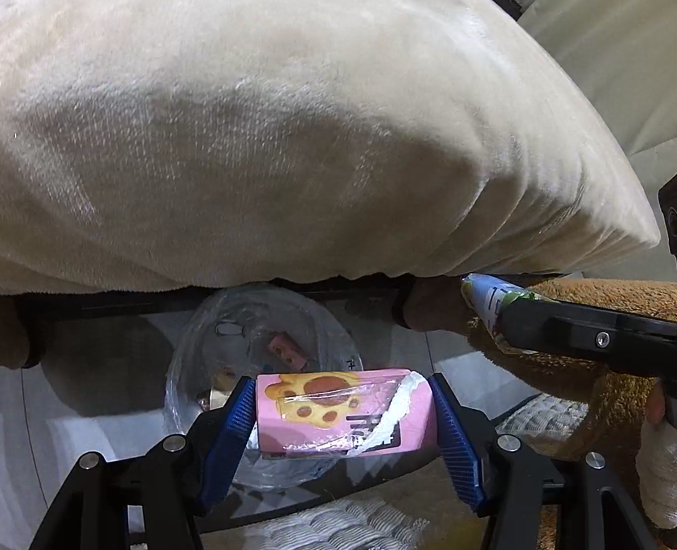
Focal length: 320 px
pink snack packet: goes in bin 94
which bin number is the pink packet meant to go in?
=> it's meant to go in bin 94.
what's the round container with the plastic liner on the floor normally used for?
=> it's used for throwing rubbish away.
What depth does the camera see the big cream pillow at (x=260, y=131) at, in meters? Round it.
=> Roughly 0.09 metres.
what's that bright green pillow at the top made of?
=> it's cream, not green
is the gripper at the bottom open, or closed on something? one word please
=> closed
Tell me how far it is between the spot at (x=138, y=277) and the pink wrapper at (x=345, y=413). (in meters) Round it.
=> Roughly 0.13 metres.
